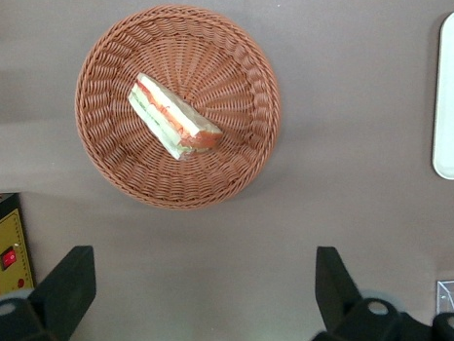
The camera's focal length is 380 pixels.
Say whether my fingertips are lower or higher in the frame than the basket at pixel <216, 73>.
Lower
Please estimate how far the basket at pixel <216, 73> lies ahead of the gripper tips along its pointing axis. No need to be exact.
Approximately 42 centimeters
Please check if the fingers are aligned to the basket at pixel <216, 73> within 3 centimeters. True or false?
False
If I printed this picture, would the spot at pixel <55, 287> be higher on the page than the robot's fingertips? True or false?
False
